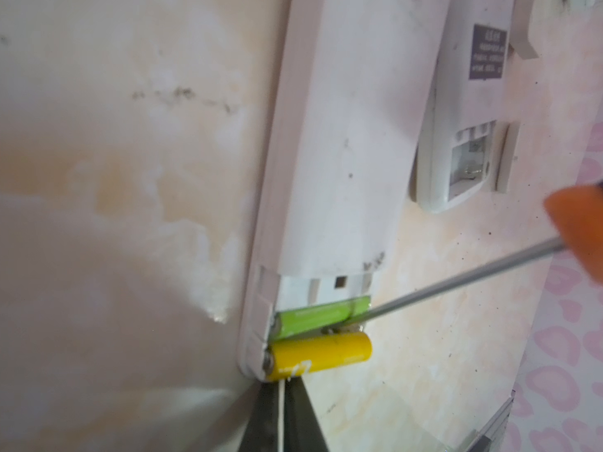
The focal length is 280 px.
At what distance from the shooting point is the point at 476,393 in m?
0.330

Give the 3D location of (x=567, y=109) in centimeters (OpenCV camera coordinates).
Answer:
(30.2, -12.4, 34.4)

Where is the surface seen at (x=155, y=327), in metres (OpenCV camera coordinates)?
(-0.036, 0.023, 0.065)

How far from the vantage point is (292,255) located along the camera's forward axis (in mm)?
71

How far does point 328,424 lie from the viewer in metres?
0.127

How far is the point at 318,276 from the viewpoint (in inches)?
2.99

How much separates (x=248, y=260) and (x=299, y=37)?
0.180 feet

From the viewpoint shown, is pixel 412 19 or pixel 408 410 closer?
pixel 412 19

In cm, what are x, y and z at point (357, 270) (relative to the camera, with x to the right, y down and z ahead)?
(1.7, 1.3, 8.5)

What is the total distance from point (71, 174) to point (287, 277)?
5.1 centimetres

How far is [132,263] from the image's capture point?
5.8 cm

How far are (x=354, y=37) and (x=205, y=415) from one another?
104 mm

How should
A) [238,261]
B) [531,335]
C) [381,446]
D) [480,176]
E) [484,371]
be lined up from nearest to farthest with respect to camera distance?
[238,261], [480,176], [381,446], [484,371], [531,335]

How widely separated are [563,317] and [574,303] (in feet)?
0.097

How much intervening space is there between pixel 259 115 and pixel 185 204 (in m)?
0.029

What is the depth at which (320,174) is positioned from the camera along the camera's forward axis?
70 mm

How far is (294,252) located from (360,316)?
41 millimetres

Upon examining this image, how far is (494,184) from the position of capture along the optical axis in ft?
0.720

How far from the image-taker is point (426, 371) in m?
0.202

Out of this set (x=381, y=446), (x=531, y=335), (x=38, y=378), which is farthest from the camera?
(x=531, y=335)

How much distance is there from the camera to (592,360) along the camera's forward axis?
525mm

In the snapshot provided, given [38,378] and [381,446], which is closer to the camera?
[38,378]

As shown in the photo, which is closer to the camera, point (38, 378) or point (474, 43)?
point (38, 378)
